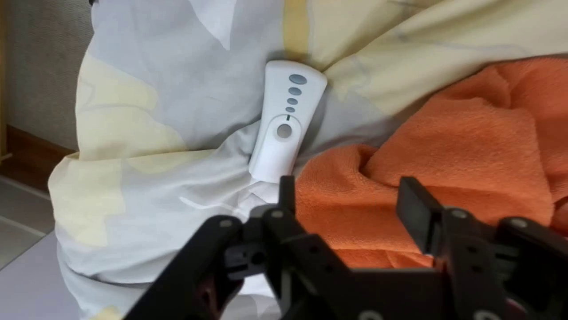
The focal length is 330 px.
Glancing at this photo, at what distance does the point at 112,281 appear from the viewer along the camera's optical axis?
45.0 centimetres

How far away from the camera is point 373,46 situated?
30.1 cm

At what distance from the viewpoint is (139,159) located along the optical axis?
370 millimetres

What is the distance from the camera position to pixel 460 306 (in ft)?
0.24

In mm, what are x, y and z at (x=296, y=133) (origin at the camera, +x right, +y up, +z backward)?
(10, 29, -332)

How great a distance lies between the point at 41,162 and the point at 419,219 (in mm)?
1512

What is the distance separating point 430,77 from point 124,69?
30.3 cm

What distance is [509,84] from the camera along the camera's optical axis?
0.29 meters

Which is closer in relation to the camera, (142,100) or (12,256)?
(142,100)

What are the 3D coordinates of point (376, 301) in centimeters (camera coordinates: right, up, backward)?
(2.1, -3.3, -7.6)

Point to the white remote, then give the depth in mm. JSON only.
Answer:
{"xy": [287, 122], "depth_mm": 325}

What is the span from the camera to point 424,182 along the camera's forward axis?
26.7 centimetres

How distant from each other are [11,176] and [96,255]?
4.058ft

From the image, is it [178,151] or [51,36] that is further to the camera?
[51,36]

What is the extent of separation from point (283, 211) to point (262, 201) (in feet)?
0.86

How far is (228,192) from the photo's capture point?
0.37m

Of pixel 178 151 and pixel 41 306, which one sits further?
pixel 41 306

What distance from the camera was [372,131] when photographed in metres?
0.32
